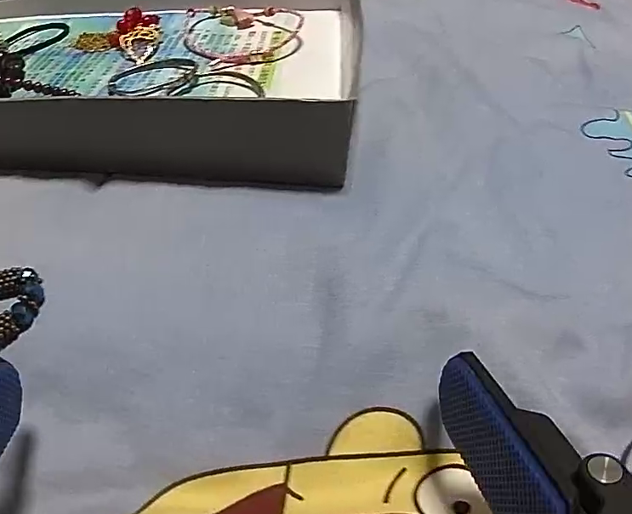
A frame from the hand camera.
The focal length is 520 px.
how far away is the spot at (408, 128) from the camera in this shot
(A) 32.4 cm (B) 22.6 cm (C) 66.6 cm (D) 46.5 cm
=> (B)
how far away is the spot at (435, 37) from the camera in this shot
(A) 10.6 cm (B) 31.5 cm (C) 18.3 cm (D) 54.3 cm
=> (B)
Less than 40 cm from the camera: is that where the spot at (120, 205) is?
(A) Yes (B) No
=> (A)
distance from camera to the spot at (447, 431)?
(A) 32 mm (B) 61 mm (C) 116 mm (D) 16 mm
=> (C)
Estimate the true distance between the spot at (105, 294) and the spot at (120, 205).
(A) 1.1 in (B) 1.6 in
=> (B)
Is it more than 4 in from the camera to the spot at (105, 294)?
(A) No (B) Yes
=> (B)
